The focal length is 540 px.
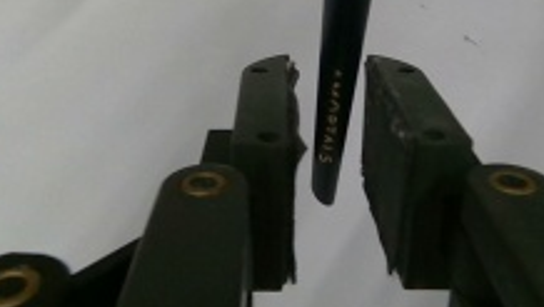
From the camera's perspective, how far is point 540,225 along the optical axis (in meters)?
0.067

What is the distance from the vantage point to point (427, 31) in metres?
0.175

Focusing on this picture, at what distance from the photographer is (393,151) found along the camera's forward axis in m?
0.090

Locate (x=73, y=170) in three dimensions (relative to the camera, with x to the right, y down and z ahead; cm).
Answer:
(-5.7, 0.5, 16.0)

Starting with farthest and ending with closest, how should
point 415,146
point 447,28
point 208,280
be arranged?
point 447,28 > point 415,146 > point 208,280

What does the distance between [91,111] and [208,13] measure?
4.9cm

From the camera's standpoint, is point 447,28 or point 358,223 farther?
point 447,28

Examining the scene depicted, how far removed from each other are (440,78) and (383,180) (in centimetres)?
8.6

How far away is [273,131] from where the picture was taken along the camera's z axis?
0.085 meters

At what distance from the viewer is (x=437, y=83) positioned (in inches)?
6.62

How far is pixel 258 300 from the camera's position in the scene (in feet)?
0.483

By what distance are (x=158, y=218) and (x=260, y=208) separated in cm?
1.8

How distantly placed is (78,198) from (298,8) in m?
0.090

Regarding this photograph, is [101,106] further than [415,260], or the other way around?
[101,106]

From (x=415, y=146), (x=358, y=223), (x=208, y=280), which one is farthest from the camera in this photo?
(x=358, y=223)

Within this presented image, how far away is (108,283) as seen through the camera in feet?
0.234

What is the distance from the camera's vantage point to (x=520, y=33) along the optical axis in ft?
0.571

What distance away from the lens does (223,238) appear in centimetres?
6.6

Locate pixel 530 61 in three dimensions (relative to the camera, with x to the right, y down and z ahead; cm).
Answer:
(8.4, -3.0, 17.1)

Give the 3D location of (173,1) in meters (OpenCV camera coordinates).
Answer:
(-0.033, -0.051, 0.179)

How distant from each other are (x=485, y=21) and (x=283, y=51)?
0.227 feet

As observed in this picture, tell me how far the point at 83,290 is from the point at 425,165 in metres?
0.050

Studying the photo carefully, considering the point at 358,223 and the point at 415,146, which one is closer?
the point at 415,146
